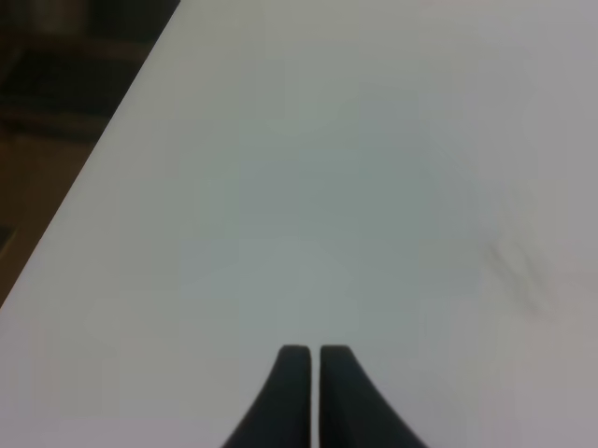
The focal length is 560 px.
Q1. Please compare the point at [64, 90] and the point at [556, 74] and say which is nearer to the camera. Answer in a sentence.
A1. Between the point at [64, 90] and the point at [556, 74], the one more in the foreground is the point at [556, 74].

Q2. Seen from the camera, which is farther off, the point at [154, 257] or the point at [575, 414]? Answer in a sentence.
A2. Seen from the camera, of the point at [154, 257] and the point at [575, 414] the further one is the point at [154, 257].

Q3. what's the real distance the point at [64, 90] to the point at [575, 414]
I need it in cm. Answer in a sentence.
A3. The actual distance between the point at [64, 90] and the point at [575, 414] is close to 141.7 cm.

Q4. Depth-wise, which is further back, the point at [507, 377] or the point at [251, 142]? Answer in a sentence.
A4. In this photo, of the point at [507, 377] and the point at [251, 142], the more distant one is the point at [251, 142].

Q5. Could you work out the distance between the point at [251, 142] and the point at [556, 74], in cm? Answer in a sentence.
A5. As the crow flies, the point at [251, 142] to the point at [556, 74] is 27.3 cm.

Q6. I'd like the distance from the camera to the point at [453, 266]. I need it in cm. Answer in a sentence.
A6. The estimated depth of the point at [453, 266] from the camera is 40.4 cm.

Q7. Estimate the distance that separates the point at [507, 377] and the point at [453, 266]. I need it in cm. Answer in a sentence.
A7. The straight-line distance between the point at [507, 377] and the point at [453, 266] is 8.2 cm.

